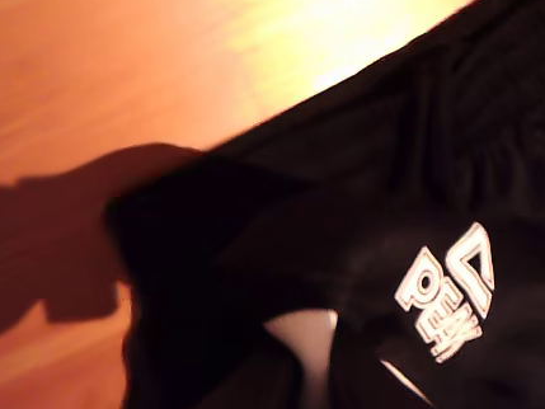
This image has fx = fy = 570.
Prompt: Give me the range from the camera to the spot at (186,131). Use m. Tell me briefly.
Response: The distance between the lens and the spot at (186,131) is 0.250 m.

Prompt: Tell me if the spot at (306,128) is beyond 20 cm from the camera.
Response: yes

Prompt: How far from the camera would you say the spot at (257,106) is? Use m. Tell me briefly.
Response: The estimated depth of the spot at (257,106) from the camera is 0.252 m.

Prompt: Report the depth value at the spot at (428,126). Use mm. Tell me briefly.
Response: In this image, the depth of the spot at (428,126) is roughly 253 mm.

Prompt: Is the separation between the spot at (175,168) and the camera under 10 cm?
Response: no

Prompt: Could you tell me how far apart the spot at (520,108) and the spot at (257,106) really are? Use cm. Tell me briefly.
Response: Taking depth into account, the spot at (520,108) and the spot at (257,106) are 12.2 cm apart.

